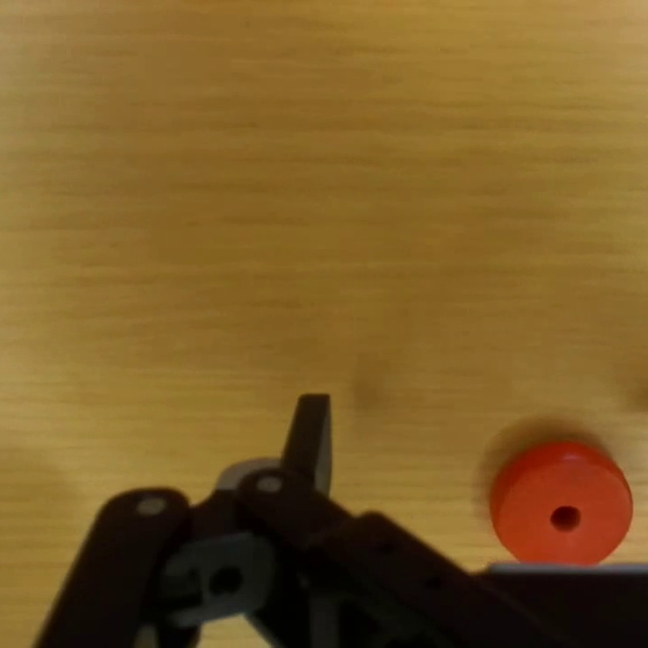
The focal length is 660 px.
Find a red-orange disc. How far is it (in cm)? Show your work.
Position in the image: (560, 493)
Opposite edges: (490, 499), (632, 506)
Size in the image = √((632 − 490)² + (506 − 499)²) = 142 px
Actual size ≈ 3.6 cm
Depth = focal length × actual size ÷ size in the image = 660 × 3.6 ÷ 142 = 16.7 cm
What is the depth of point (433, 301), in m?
0.162
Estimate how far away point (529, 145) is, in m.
0.148
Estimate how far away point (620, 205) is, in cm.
15.3
